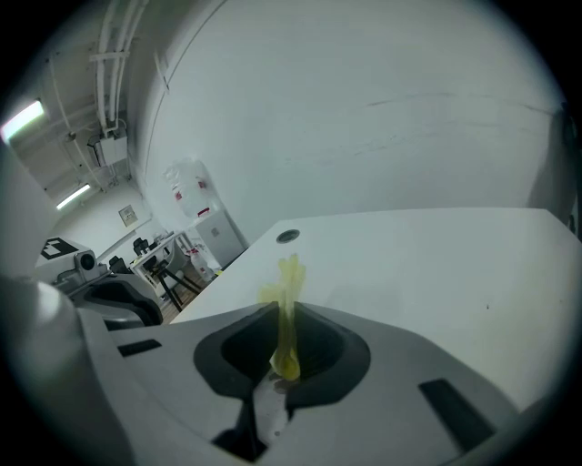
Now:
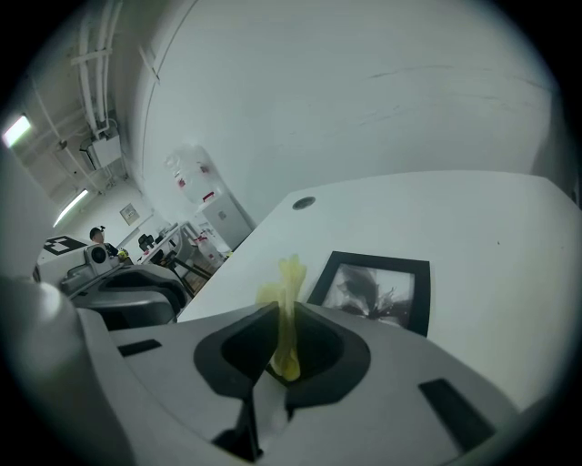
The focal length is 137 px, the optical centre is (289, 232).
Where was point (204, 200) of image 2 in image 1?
[198, 215]
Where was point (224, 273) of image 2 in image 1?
[199, 304]
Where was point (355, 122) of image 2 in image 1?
[349, 151]
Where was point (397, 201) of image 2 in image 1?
[382, 247]
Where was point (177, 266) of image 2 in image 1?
[167, 276]
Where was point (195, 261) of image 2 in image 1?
[186, 273]
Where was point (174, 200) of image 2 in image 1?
[172, 209]
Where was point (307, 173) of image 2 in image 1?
[300, 199]
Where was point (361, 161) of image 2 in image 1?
[354, 191]
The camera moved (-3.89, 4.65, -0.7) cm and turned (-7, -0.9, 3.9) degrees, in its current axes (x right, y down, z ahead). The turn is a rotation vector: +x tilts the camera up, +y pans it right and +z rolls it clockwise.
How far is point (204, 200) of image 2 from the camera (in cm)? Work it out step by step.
In image 1: (198, 215)
Lens distortion: too large to triangulate
Depth: about 94.0 cm
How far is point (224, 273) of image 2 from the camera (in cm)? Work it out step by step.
In image 1: (199, 304)
Lens distortion: too large to triangulate
Depth: about 26.7 cm
